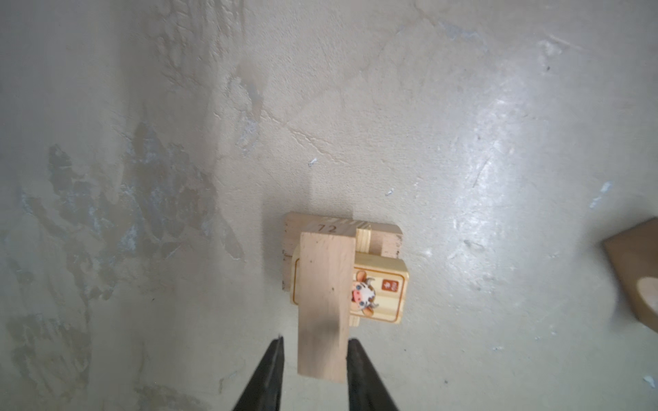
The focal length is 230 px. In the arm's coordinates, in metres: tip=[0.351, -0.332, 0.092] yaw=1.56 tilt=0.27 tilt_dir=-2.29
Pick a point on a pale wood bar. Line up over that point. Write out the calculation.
Pale wood bar: pixel (326, 306)
Where the gripper would land: (321, 299)
Gap right in the picture ≈ 0.002 m
Gap up in the picture ≈ -0.003 m
Picture right, in the arm's axes = (cos(yaw), sin(yaw)) = (cos(1.56), sin(1.56)) = (0.011, 1.000)
Picture up, in the arm's axes = (-sin(yaw), cos(yaw)) = (-1.000, 0.011)
Move = gap right × picture right + gap up × picture up = 0.002 × (0.011, 1.000) + (-0.003) × (-1.000, 0.011) = (0.003, 0.002) m
Target = tip + move = (0.351, -0.332) + (0.003, 0.002) = (0.354, -0.330) m
Distance to move = √(0.003² + 0.002²) = 0.004 m
Lined up to begin with (within 0.02 m)? 0.004 < 0.02, so yes
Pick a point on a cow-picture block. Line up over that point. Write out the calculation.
Cow-picture block: pixel (379, 288)
Where the gripper would land: (321, 299)
Gap right in the picture ≈ 0.028 m
Gap up in the picture ≈ 0.000 m
Picture right, in the arm's axes = (cos(yaw), sin(yaw)) = (cos(1.56), sin(1.56)) = (0.011, 1.000)
Picture up, in the arm's axes = (-sin(yaw), cos(yaw)) = (-1.000, 0.011)
Move = gap right × picture right + gap up × picture up = 0.028 × (0.011, 1.000) + 0.000 × (-1.000, 0.011) = (0.000, 0.028) m
Target = tip + move = (0.351, -0.332) + (0.000, 0.028) = (0.351, -0.304) m
Distance to move = √(0.000² + 0.028²) = 0.028 m
Lined up to begin with (within 0.02 m)? 0.028 ≥ 0.02, so no
